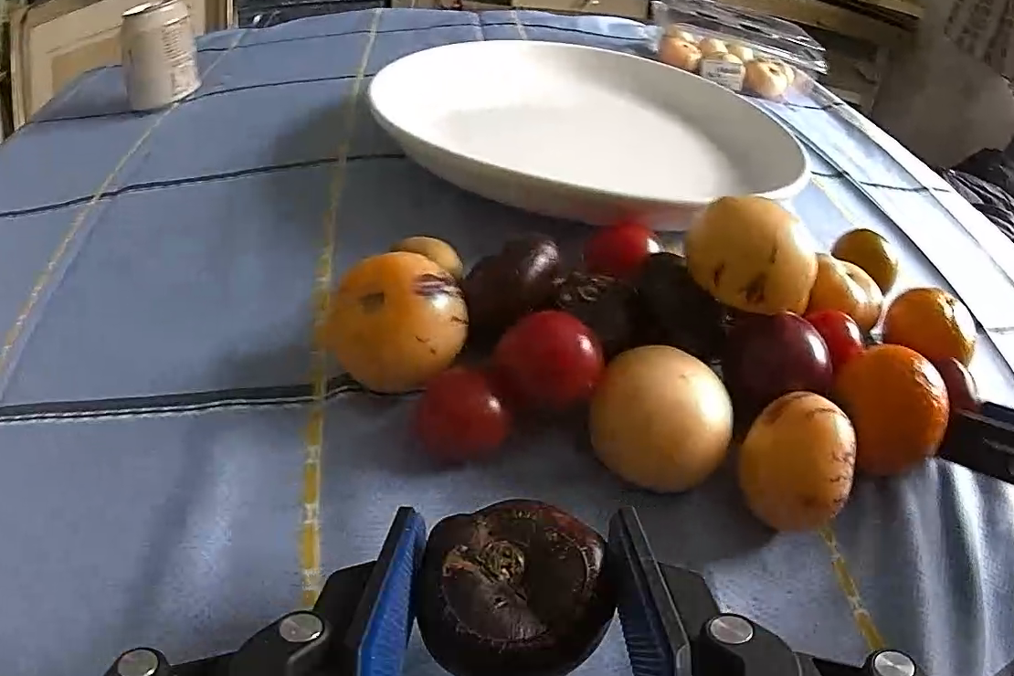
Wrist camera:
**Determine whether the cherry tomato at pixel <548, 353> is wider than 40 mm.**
No

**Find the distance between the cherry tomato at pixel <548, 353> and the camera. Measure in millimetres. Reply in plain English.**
The z-distance from the camera to the cherry tomato at pixel <548, 353> is 158 mm.

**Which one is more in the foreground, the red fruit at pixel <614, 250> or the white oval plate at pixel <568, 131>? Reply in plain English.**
Looking at the red fruit at pixel <614, 250> and the white oval plate at pixel <568, 131>, what sits nearer the lens is the red fruit.

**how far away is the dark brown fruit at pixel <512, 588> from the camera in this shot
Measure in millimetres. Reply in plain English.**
The estimated depth of the dark brown fruit at pixel <512, 588> from the camera is 101 mm.

